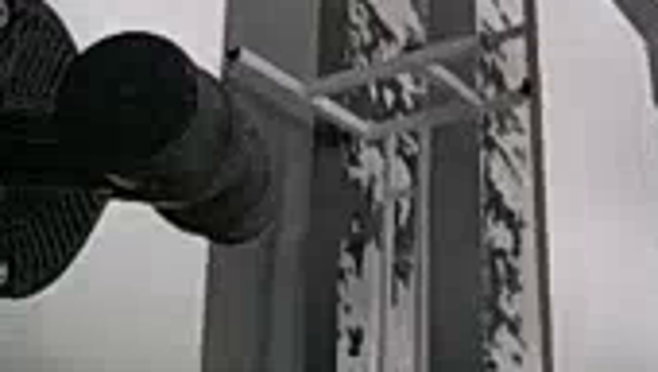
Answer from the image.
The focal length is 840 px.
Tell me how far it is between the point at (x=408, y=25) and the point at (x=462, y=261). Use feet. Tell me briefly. approx 2.4 feet
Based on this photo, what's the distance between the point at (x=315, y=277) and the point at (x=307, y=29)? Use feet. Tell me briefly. I'd say 2.0 feet.
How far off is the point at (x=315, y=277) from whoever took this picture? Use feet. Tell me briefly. It's roughly 6.4 feet from the lens.
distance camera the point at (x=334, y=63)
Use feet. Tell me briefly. That's 7.0 feet.
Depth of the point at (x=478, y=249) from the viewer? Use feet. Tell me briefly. The camera is 8.5 feet from the point at (x=478, y=249).
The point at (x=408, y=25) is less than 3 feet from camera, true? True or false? false
